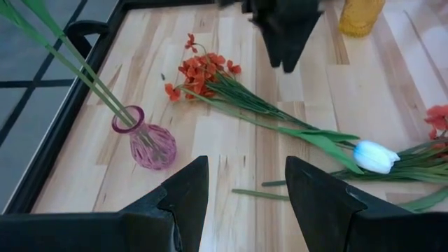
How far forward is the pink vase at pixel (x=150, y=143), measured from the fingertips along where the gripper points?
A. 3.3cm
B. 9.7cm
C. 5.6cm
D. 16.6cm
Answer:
D.
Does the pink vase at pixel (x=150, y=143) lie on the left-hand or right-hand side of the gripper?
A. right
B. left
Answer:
B.
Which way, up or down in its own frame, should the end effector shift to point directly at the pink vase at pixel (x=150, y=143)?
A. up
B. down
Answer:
B.
